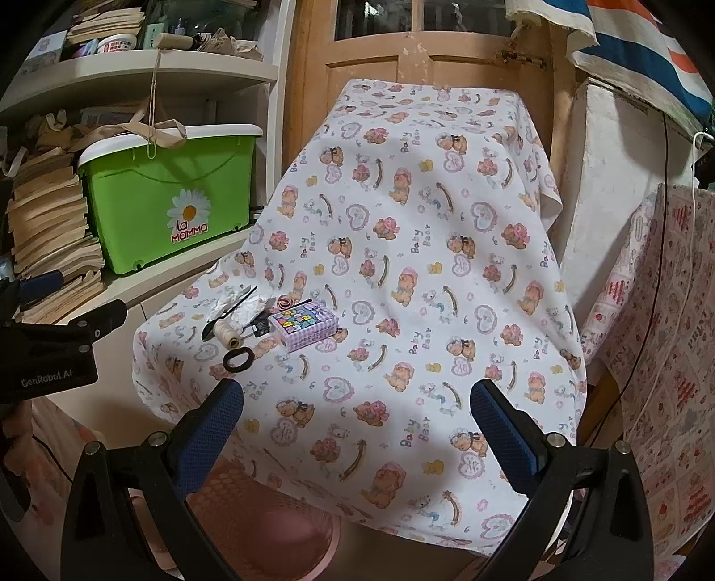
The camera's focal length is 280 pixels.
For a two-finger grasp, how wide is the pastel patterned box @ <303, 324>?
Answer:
76 millimeters
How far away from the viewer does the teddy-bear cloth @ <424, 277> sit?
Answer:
344 millimeters
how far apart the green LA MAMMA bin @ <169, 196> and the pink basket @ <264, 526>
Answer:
707 millimeters
